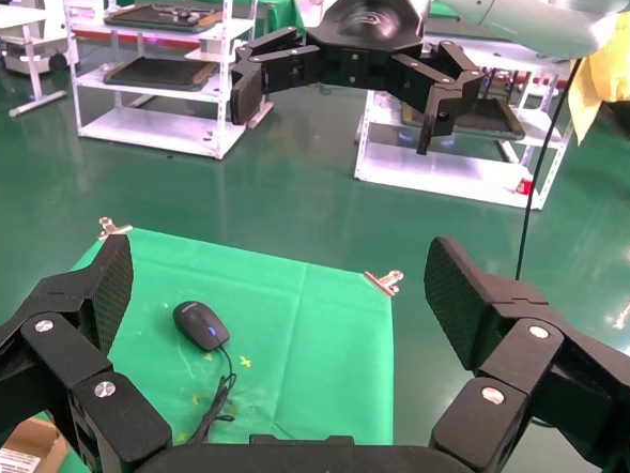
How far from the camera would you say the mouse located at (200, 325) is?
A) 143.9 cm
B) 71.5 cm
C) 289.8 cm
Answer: B
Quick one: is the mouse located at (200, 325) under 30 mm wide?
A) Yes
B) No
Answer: B
